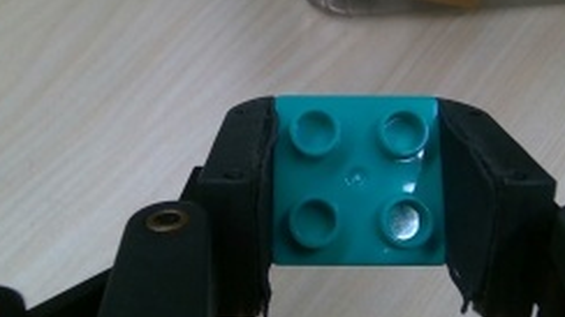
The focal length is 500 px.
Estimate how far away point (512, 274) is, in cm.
7.6
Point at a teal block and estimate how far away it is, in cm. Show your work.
Pixel: (355, 151)
Endpoints: (358, 98), (358, 264)
Size in the image = 264 − 98 = 166 px
Actual size ≈ 3.2 cm
Depth = focal length × actual size / size in the image = 500 × 3.2 / 166 = 9.6 cm
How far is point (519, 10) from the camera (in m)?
0.239
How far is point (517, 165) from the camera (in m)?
0.077
